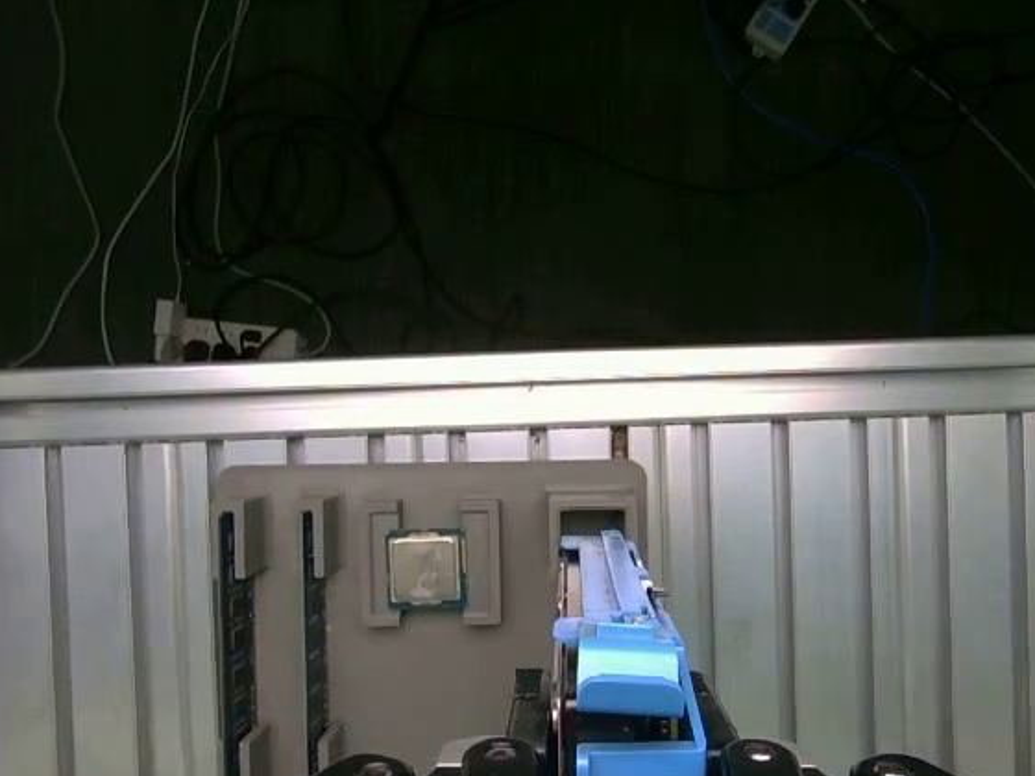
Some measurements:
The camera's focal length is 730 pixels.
1. Could you check which is nearer to the camera, the disk or the square chip?
disk
2. Grasp planning: width of the square chip, in metres? Just the number.
0.036
3. Could you tell me how far apart the square chip at pixel (x=429, y=571) and the grey tray at pixel (x=429, y=688) really are, in metres? Just the number.
0.061
